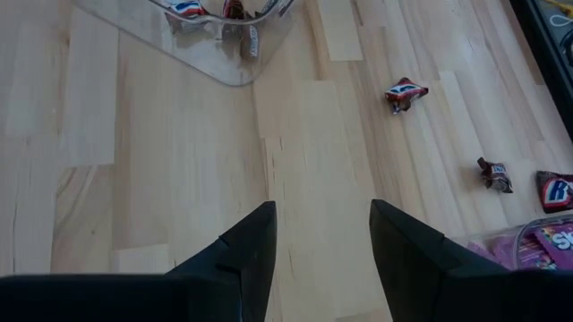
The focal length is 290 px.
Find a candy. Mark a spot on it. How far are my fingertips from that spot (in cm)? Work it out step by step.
Where the fingertips would meet: pixel (317, 213), depth: about 10.9 cm
Candy: pixel (494, 173), depth: about 30.1 cm
Ahead = object depth - fingertip depth = 30.1 - 10.9 = 19.2 cm
Right of the fingertips: about 20.3 cm
Down from the fingertips: about -0.8 cm
Straight-line distance = sqrt(ahead^2 + right^2 + down^2) = sqrt(19.2^2 + 20.3^2 + (-0.8)^2) = 28.0 cm
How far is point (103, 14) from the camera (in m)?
0.313
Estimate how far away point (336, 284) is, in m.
0.266
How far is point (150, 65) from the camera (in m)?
0.303
